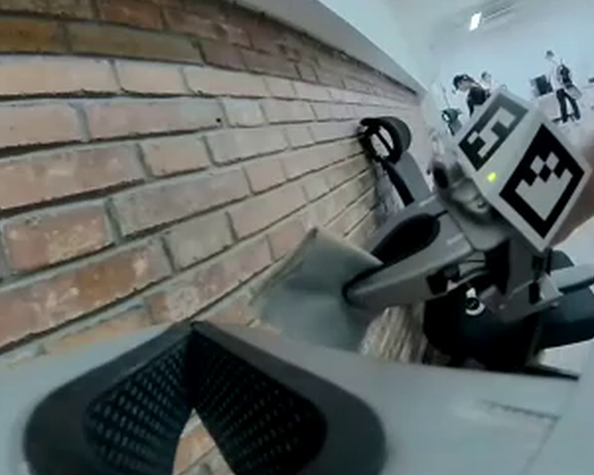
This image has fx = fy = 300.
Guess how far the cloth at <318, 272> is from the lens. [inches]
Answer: 9.5 in.
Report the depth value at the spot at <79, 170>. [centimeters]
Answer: 24.0 cm.
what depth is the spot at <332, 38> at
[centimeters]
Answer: 85.6 cm.
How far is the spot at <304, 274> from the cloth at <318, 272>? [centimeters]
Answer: 1.1 cm.
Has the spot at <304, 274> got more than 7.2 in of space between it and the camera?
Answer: Yep.
